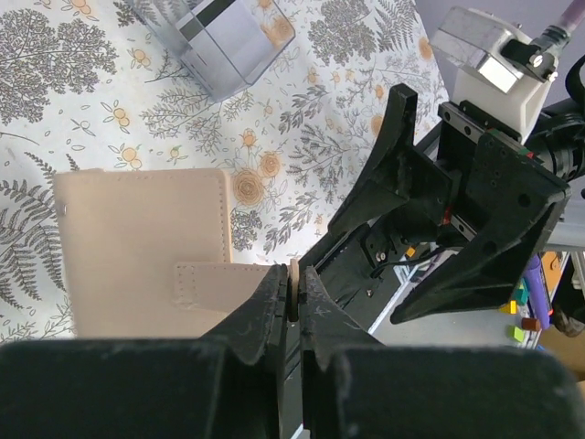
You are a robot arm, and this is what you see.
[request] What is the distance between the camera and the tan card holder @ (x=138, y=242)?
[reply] I'd estimate 7.0 in.
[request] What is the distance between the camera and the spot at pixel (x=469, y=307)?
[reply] I'd estimate 10.1 in.
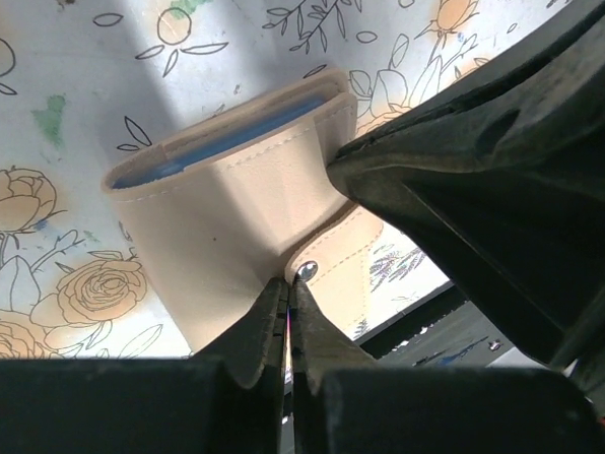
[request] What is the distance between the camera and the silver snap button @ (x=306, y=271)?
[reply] I'd estimate 5.7 in.
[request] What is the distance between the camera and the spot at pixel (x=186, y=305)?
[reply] I'd estimate 5.2 in.
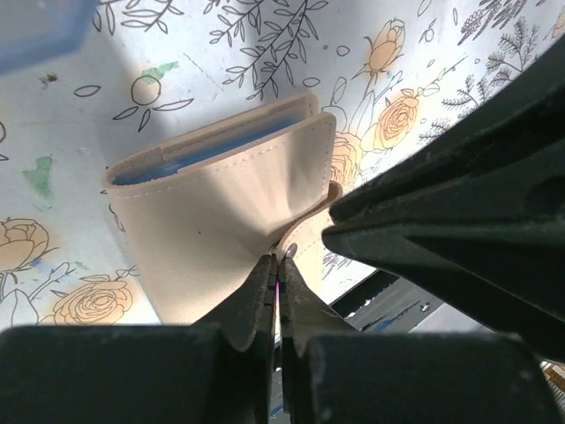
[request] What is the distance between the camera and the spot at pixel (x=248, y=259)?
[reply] I'd estimate 5.7 in.
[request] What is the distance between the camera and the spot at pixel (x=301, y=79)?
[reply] I'd estimate 5.1 in.
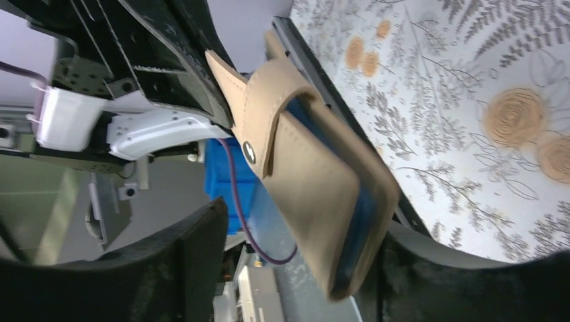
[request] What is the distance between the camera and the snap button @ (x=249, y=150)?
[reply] I'd estimate 4.9 in.
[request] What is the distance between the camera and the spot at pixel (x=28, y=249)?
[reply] I'd estimate 135.4 in.
